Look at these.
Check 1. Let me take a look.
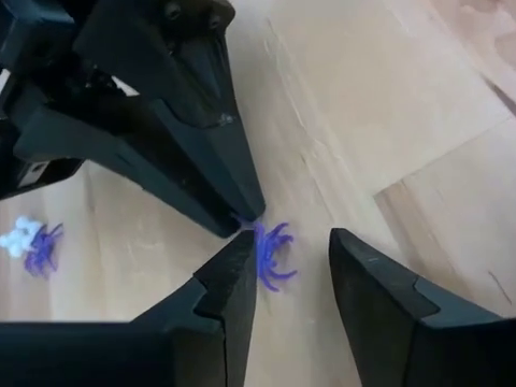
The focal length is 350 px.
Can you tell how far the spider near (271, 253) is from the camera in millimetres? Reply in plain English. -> Close to 126 millimeters.
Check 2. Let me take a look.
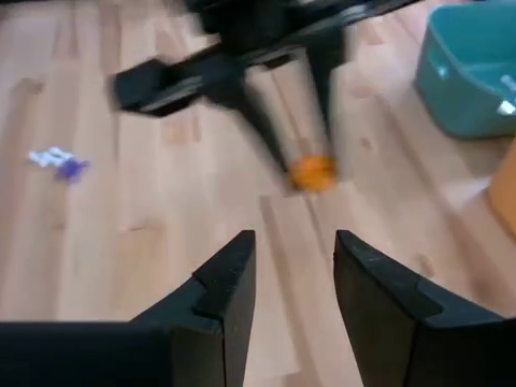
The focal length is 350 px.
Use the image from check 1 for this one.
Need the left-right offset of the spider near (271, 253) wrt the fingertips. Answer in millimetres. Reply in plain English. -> About 9 millimeters to the left.
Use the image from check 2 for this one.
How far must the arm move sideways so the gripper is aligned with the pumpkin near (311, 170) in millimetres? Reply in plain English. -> 13 millimeters to the right, approximately.
